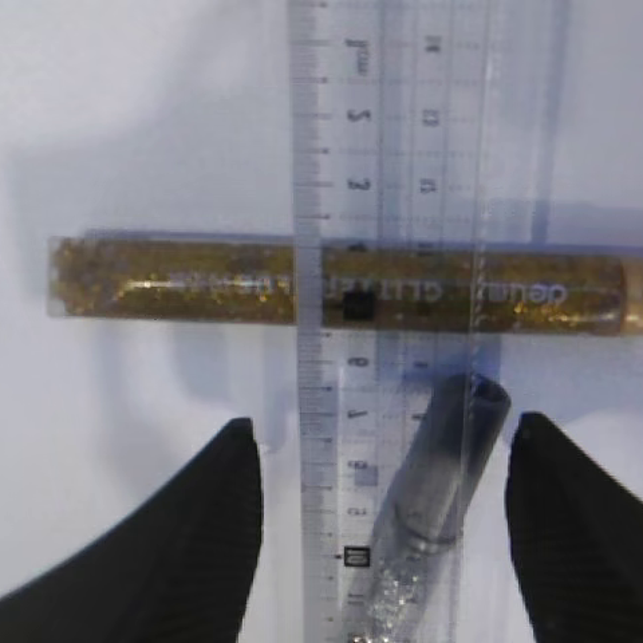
Measured at the fingertips, my distance to the ruler at (398, 201) is 0.04 meters.
Measured at the fingertips, my distance to the gold glue pen at (359, 284) is 0.03 meters.
The z-distance from the camera to the silver glue pen at (432, 503) is 0.12 meters.
